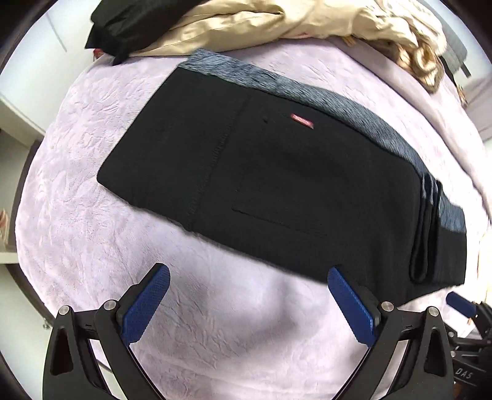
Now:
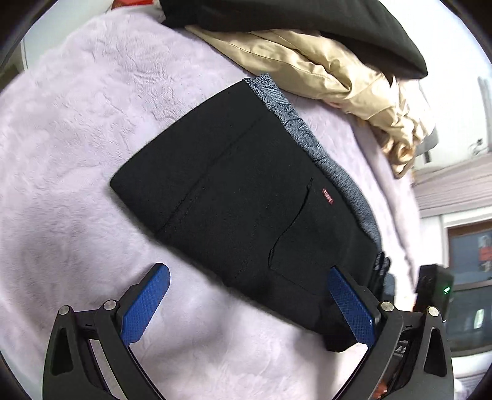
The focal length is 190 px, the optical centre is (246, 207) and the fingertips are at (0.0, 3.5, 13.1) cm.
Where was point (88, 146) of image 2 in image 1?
[87, 166]
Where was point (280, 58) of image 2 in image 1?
[204, 30]
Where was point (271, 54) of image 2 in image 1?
[197, 31]
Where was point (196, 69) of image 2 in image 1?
[143, 81]
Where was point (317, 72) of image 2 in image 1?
[239, 19]
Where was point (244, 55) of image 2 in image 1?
[178, 46]
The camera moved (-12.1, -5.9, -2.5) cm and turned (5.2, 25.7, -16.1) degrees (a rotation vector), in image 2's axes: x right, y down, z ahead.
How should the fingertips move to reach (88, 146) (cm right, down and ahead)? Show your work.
In image 1: (87, 166)
Lens distortion: too large to triangulate
Depth ≈ 11.4 cm
Right of the camera ≈ -13.5 cm
Down from the camera ≈ -5.2 cm
From the fingertips = (right, down, depth) − fingertips = (-13.5, -5.2, 11.4) − (0.0, 3.5, 13.1) = (-13.5, -8.7, -1.7) cm
Would the fingertips close on that exact spot? no
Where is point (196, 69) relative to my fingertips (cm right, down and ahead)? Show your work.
In image 1: (143, 81)
Lens distortion: too large to triangulate
Depth ≈ 18.5 cm
Right of the camera ≈ -6.2 cm
Down from the camera ≈ -17.2 cm
From the fingertips = (right, down, depth) − fingertips = (-6.2, -17.2, 18.5) − (0.0, 3.5, 13.1) = (-6.2, -20.7, 5.4) cm
Would the fingertips close on that exact spot? no
